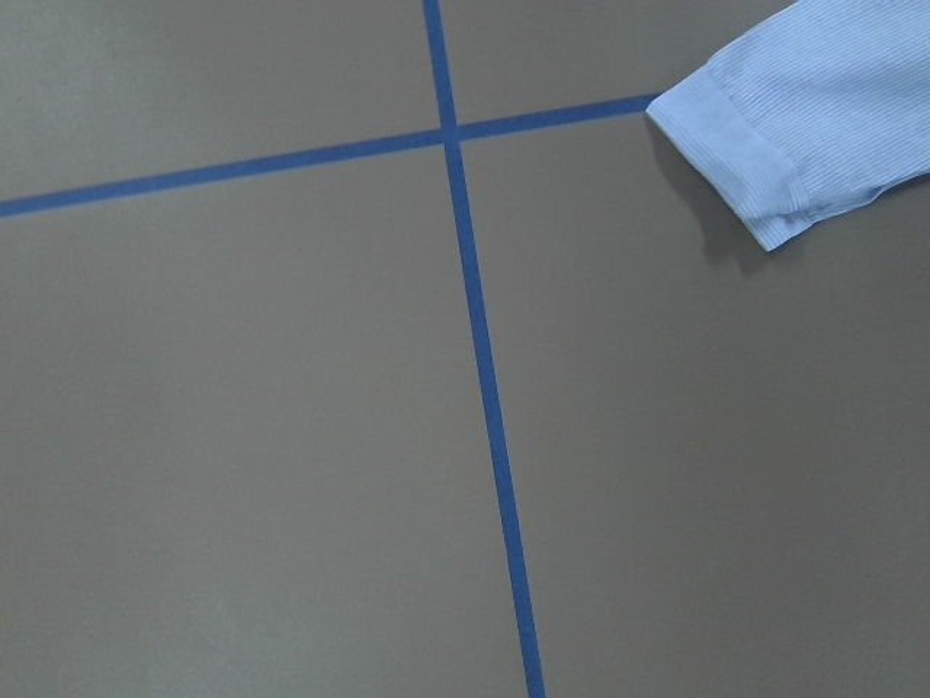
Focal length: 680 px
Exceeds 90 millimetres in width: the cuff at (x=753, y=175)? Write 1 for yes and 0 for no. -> 0
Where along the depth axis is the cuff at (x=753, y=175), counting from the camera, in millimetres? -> 382 millimetres
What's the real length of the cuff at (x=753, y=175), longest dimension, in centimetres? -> 11 centimetres
